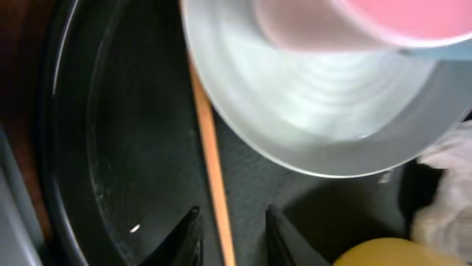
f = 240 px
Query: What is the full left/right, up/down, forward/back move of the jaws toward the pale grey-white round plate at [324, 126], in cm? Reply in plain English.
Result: The end effector reaches the pale grey-white round plate at [324, 126] with its fingertips after moving 5.9 cm right, 0.6 cm up and 7.4 cm forward.
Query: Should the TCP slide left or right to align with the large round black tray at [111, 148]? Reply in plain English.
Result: Relative to the end effector, the large round black tray at [111, 148] falls on the left.
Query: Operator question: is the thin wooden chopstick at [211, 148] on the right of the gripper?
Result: No.
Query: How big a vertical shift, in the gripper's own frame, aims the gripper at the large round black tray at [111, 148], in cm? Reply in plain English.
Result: To line the gripper up with the large round black tray at [111, 148] in its own frame, it must move 0.1 cm up.
